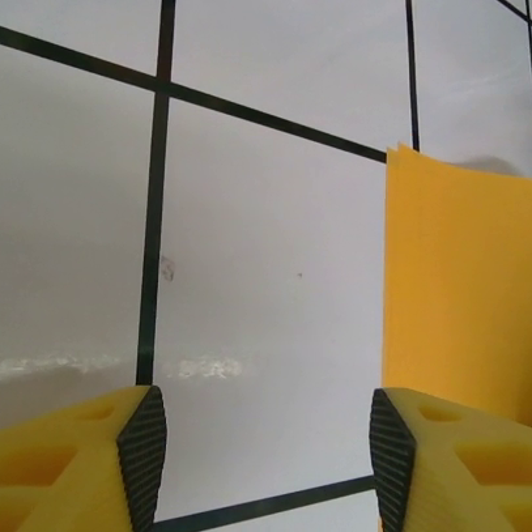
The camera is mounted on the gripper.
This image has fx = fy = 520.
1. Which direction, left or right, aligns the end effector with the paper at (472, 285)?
Right.
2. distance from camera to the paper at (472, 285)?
Roughly 19.4 cm.
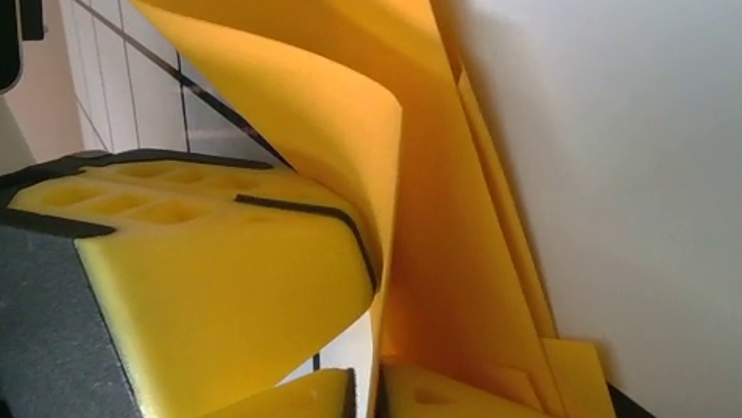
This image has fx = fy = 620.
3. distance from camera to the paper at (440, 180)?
Roughly 8.3 cm.
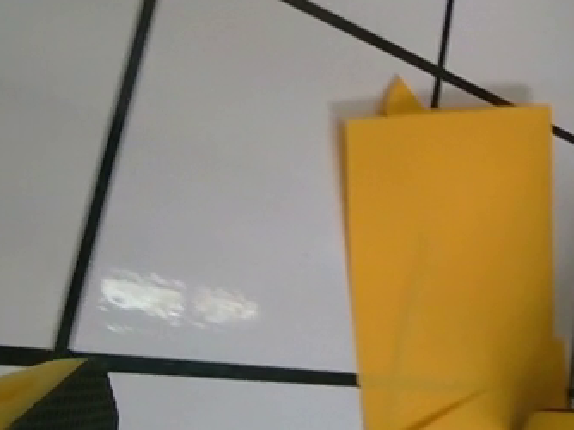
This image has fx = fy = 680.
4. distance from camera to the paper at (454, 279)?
Roughly 22.7 cm.
